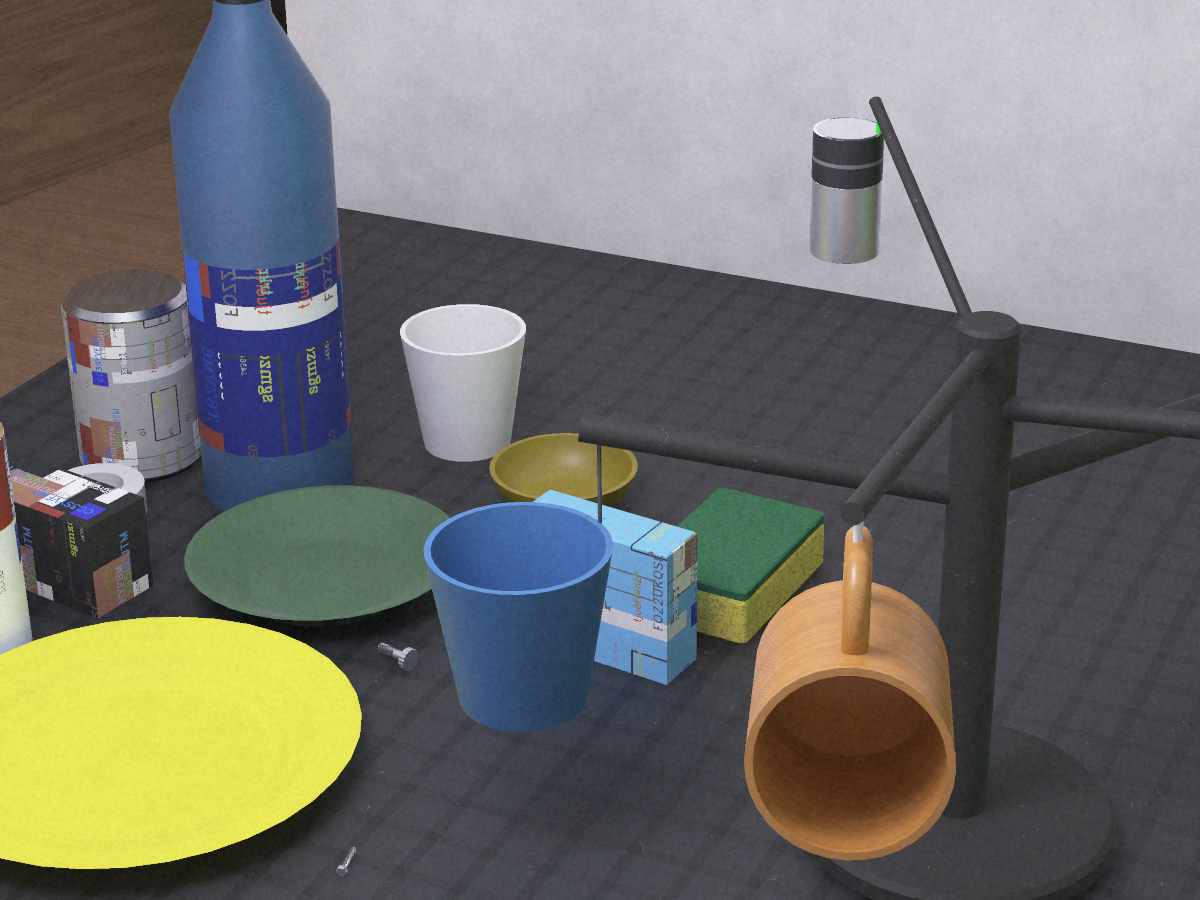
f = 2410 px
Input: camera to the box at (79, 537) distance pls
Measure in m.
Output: 1.3 m
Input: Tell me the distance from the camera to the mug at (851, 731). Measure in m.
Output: 0.9 m
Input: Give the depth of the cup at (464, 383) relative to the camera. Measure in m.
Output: 1.4 m
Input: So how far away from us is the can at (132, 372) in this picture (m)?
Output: 1.4 m
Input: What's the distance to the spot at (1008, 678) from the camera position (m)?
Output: 1.2 m
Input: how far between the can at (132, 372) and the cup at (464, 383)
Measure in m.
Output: 0.2 m
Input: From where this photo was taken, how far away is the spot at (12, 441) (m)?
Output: 1.5 m
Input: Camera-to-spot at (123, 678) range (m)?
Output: 1.2 m
